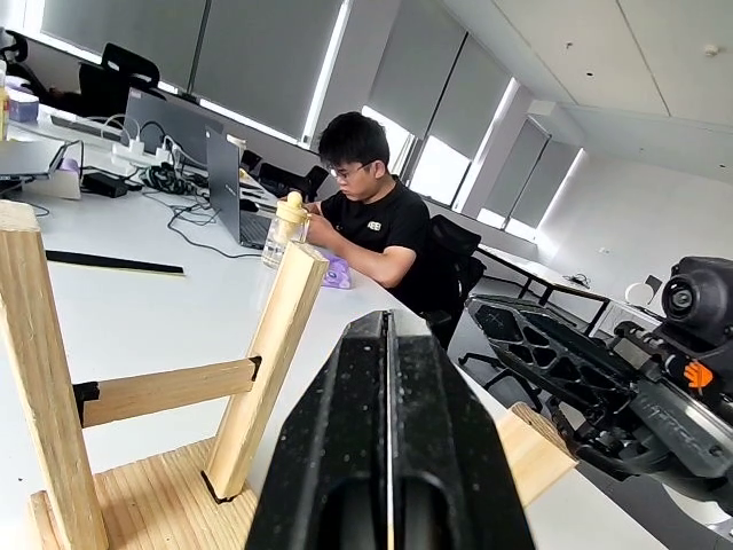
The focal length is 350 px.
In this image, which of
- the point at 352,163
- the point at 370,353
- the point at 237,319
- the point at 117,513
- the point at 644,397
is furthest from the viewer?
the point at 352,163

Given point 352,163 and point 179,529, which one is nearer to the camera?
point 179,529

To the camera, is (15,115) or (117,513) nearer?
(117,513)

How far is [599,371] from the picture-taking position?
0.176 m

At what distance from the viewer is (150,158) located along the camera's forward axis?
1.159 m

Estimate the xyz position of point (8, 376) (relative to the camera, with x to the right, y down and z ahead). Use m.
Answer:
(-0.344, 0.073, 0.318)

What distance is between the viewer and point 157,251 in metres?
0.660

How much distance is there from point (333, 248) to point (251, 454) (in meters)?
0.791

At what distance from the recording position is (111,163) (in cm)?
101.2

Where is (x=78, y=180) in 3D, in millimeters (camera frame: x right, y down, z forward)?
(-628, -246, 726)

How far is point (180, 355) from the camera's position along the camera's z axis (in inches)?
17.00

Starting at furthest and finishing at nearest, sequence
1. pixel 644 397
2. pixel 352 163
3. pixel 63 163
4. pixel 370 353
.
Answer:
1. pixel 352 163
2. pixel 63 163
3. pixel 644 397
4. pixel 370 353

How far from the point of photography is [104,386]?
0.177 metres

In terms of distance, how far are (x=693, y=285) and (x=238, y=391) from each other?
274 millimetres

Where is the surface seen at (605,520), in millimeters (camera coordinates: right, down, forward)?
(292, 288, 449)

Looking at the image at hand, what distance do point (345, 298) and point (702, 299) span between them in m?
0.680

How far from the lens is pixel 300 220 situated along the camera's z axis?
0.825 metres

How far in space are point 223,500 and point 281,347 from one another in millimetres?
137

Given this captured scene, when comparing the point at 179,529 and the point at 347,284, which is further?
the point at 347,284

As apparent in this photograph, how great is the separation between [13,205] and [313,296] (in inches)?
5.62

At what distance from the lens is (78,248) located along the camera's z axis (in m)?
0.565

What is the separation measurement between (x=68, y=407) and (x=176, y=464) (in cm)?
15.1

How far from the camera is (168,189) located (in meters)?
1.009
